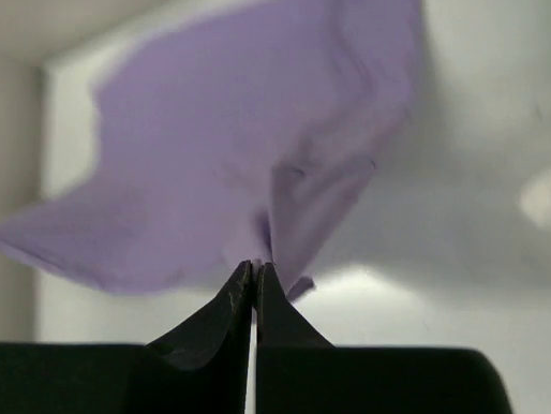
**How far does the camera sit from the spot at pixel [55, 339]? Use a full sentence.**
The spot at pixel [55, 339] has a depth from the camera of 27.7 inches.

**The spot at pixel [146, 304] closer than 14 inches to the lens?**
nope

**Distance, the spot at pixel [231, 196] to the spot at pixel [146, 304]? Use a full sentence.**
Between the spot at pixel [231, 196] and the spot at pixel [146, 304], the distance is 8.9 inches.

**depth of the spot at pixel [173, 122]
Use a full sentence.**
In camera coordinates, the spot at pixel [173, 122] has a depth of 23.3 inches.

